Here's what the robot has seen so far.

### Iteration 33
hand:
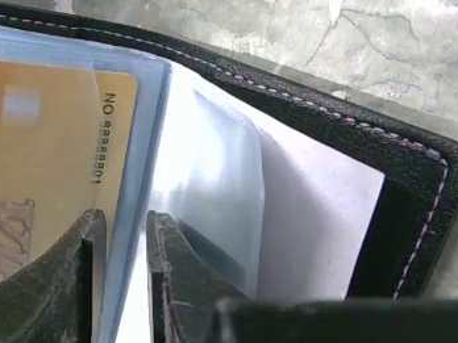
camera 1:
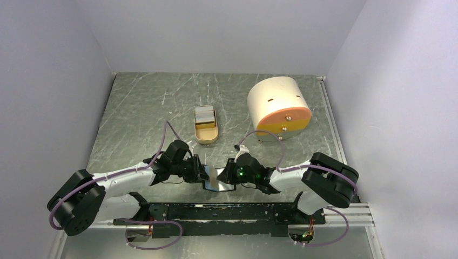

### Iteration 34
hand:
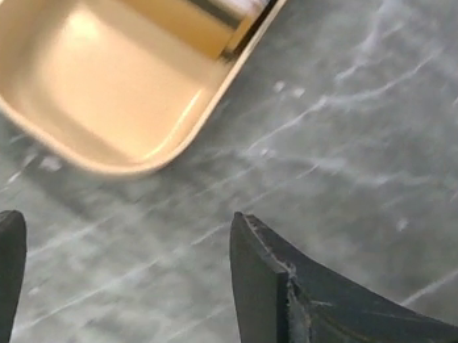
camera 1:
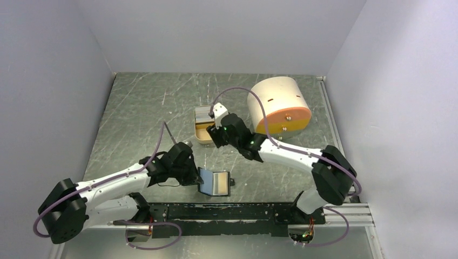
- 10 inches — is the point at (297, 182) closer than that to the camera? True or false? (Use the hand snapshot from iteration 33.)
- True
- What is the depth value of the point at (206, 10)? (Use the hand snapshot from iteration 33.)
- Around 5.4 inches
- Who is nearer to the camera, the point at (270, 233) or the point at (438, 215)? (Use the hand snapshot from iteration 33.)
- The point at (438, 215)
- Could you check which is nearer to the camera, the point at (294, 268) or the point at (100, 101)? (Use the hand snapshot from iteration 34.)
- The point at (294, 268)
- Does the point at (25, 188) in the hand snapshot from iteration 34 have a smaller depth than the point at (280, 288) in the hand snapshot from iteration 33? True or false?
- False
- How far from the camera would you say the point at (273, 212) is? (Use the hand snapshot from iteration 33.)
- Around 5.2 inches
